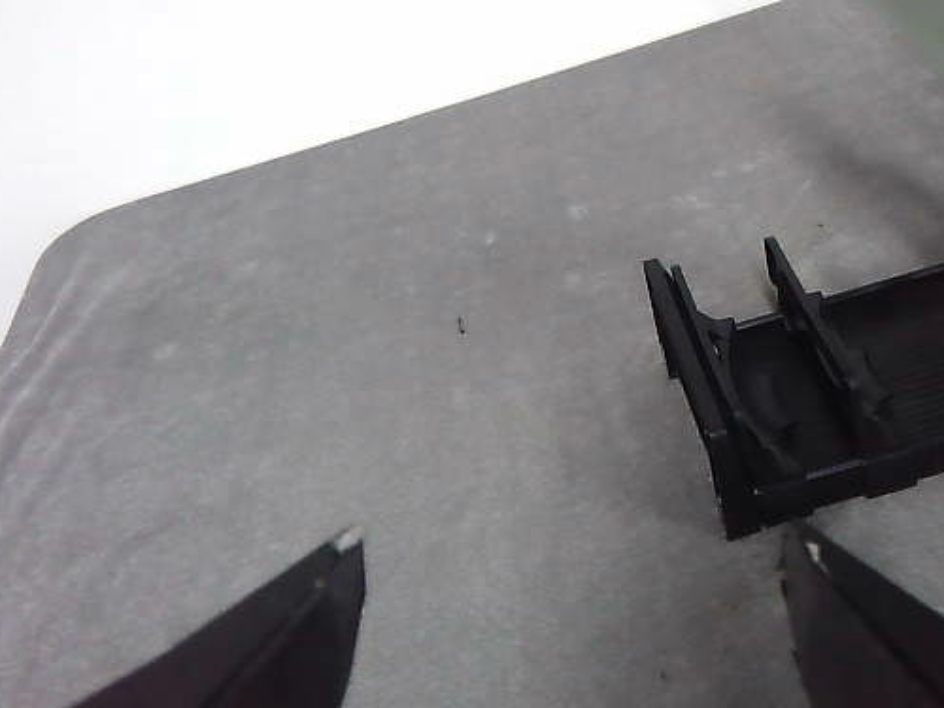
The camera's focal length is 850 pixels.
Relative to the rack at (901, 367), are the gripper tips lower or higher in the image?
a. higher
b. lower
b
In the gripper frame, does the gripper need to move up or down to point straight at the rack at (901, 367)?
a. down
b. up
a
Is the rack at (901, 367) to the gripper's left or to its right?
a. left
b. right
b
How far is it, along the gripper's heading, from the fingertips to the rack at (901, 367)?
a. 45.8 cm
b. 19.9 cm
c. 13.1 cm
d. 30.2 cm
d
